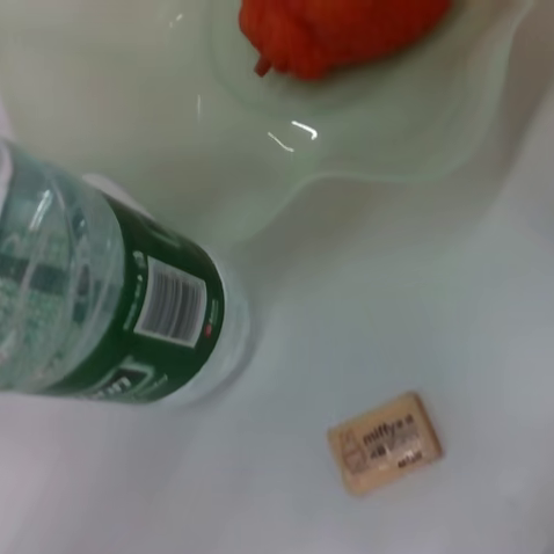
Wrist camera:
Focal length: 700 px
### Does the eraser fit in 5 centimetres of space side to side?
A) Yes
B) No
A)

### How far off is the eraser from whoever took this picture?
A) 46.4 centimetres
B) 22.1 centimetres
B)

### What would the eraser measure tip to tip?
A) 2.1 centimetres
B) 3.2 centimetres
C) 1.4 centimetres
B)

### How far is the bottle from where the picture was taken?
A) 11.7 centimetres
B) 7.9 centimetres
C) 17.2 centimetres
C)

